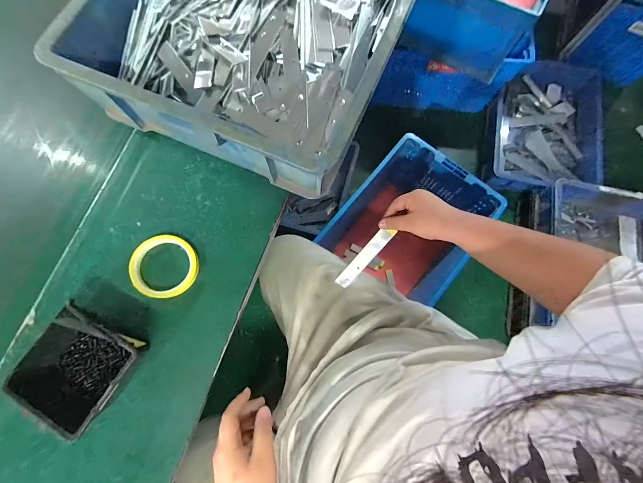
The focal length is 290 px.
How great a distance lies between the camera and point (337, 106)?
42.9cm

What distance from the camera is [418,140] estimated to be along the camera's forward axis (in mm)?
989

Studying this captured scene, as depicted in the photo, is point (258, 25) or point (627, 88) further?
point (627, 88)

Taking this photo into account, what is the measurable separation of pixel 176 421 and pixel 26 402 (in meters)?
0.170

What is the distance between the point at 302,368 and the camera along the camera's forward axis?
51.3cm

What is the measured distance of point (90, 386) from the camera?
39.2 centimetres

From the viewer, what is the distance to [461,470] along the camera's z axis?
22.1 cm

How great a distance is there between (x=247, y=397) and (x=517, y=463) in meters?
0.316

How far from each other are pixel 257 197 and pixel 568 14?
193.5cm

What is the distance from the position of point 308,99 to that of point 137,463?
0.558 m

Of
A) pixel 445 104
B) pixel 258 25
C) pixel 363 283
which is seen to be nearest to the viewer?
pixel 258 25

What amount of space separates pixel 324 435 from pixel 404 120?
1342mm

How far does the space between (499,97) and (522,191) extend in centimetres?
45.3

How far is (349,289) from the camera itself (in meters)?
0.561

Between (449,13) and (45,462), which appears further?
(449,13)

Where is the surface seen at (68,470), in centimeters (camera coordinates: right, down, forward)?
(-33.3, 30.1, 38.0)

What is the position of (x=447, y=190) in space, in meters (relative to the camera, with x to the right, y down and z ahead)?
(0.448, -0.183, 1.034)

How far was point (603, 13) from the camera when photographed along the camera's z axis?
47.85 inches

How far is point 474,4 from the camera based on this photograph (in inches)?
34.69

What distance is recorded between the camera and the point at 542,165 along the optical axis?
1.251 m

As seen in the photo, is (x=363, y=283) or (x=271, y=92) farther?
(x=363, y=283)

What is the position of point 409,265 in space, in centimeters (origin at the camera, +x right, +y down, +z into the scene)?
(34.8, 9.4, 113.8)

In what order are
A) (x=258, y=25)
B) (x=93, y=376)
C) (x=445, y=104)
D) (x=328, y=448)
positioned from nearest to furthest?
(x=328, y=448) < (x=93, y=376) < (x=258, y=25) < (x=445, y=104)
